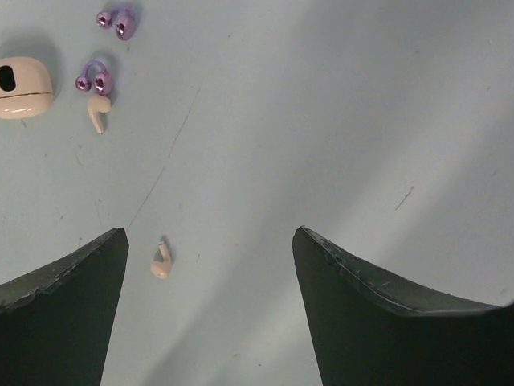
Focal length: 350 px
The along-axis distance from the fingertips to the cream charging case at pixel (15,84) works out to 146 millimeters.
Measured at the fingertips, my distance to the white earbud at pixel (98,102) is 182 millimeters.
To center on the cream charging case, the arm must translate left.
